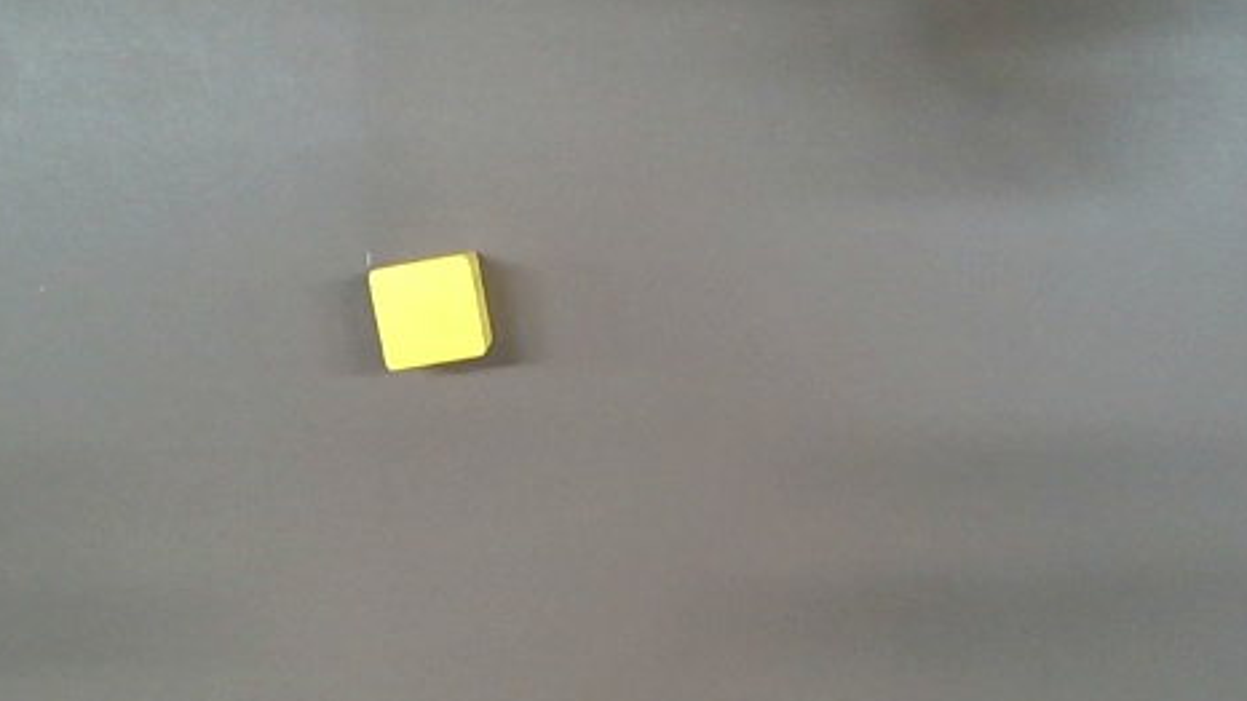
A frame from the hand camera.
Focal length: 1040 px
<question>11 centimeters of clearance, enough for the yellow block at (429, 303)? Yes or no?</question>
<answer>Yes.</answer>
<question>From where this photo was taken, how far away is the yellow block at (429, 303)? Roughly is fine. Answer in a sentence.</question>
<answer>The z-distance from the camera to the yellow block at (429, 303) is 49 centimeters.</answer>
